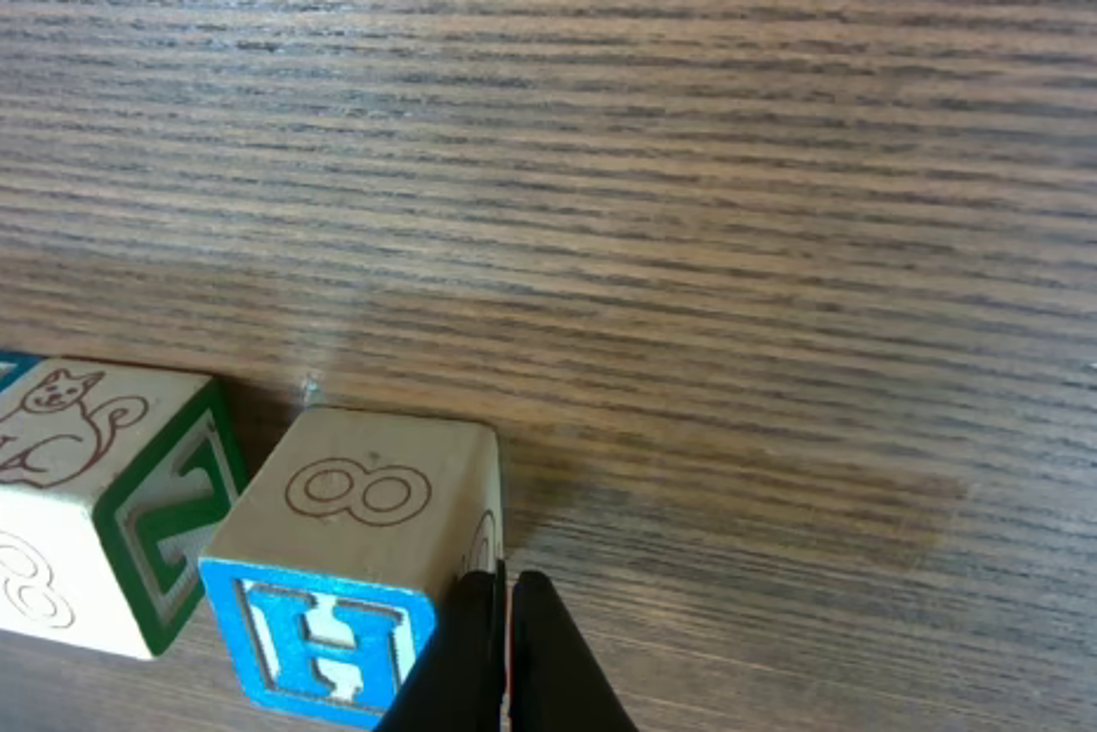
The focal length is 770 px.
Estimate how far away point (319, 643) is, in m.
0.092
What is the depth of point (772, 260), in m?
0.086
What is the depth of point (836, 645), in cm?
11.5
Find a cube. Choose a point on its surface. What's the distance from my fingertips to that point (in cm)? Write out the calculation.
Where the fingertips would meet: pixel (505, 606), depth: about 9.5 cm
Cube: pixel (364, 520), depth: about 9.3 cm
Forward = object depth - fingertip depth = 9.3 - 9.5 = -0.2 cm
Right of the fingertips: about -1.7 cm
Down from the fingertips: about -1.1 cm
Distance = sqrt(forward^2 + right^2 + down^2) = sqrt((-0.2)^2 + (-1.7)^2 + (-1.1)^2) = 2.0 cm
